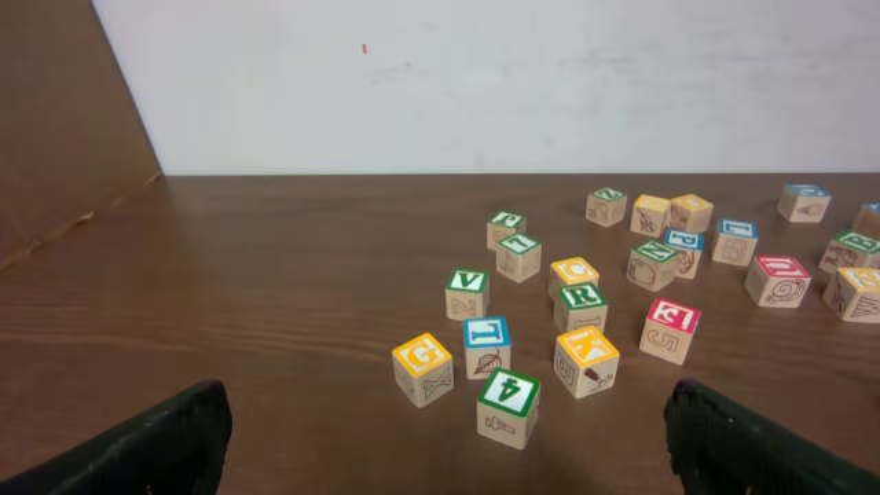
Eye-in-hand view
The arm's lateral step to align the jaws with the cube located at <670, 322> is 6 inches to the right.
Judging by eye, the cube located at <670, 322> is 12 inches from the camera.
